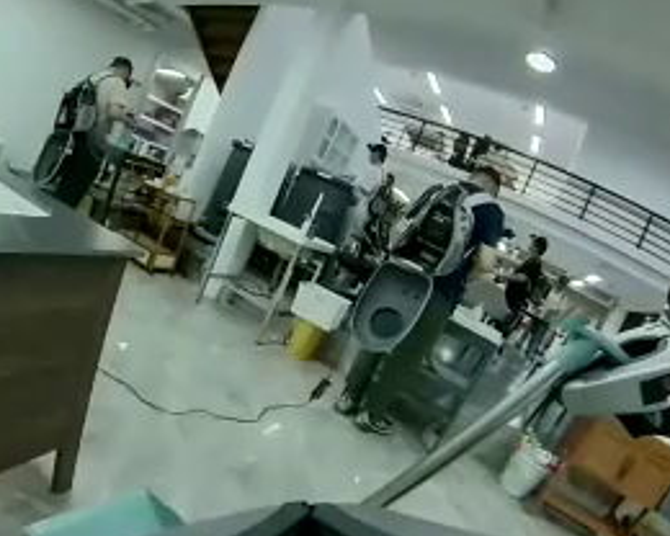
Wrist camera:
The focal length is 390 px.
The distance separating the surface at <106, 292> and the surface at <609, 24> is roughly 9.9 ft.
The vector from the surface at <632, 240> to the surface at <408, 16> has a length of 19.6 ft.
Relative to the camera, the surface at <632, 240> sits at a depth of 20.5 ft.
